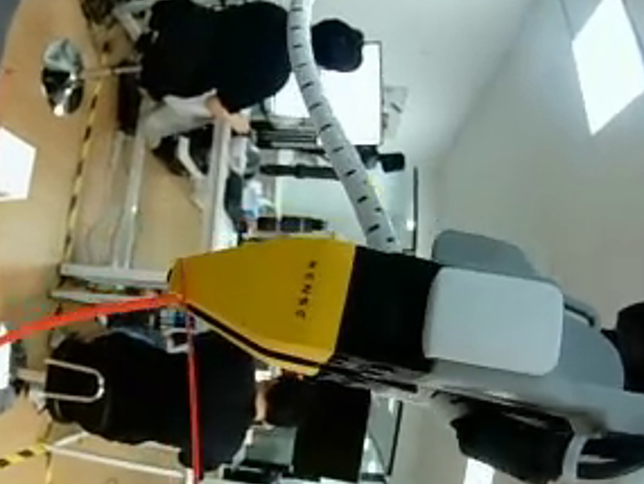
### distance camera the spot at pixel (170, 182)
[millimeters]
Approximately 3574 millimeters.

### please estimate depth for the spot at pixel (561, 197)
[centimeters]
It's 274.7 centimeters away.

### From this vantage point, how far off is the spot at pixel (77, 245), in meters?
Roughly 2.133 meters from the viewpoint.

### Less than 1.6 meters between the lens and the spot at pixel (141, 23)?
No

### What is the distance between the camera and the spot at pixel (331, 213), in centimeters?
581.7 centimeters.

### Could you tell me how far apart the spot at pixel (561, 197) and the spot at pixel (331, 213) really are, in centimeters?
About 338.3 centimeters, straight-line.

